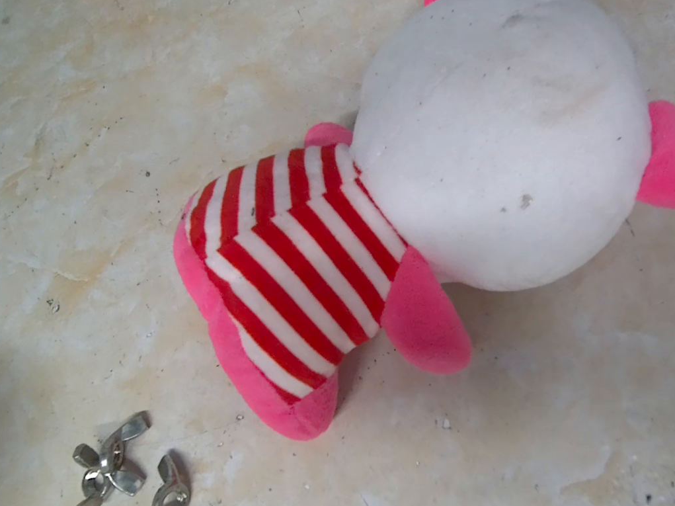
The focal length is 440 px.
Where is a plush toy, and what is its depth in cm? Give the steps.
Pixel: (509, 147)
Opposite edges: (213, 342), (625, 41)
Size in the image = √((625 − 213)² + (342 − 41)²) = 510 px
Physical size ≈ 16.9 cm
Distance = focal length × physical size / size in the image = 440 × 16.9 / 510 = 14.6 cm
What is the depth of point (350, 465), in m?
0.200
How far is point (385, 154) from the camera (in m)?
0.153
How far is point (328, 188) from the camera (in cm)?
15.6
